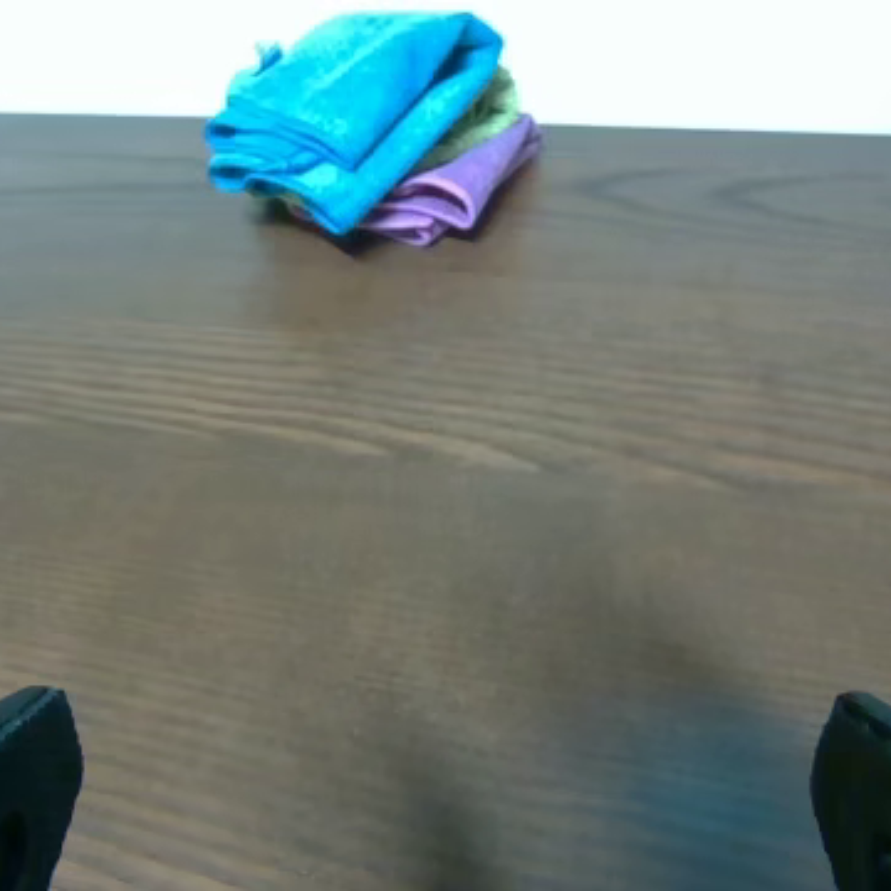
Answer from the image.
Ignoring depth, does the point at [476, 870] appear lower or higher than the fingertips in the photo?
The point at [476, 870] is lower in the photo.
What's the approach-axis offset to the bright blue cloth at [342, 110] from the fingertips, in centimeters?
36.2cm along the approach axis.
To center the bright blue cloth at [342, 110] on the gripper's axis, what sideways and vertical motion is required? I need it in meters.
Move 0.048m to the left and 0.047m up.
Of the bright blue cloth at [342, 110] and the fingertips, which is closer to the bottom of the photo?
The fingertips are nearer the bottom of the photo than the bright blue cloth at [342, 110].
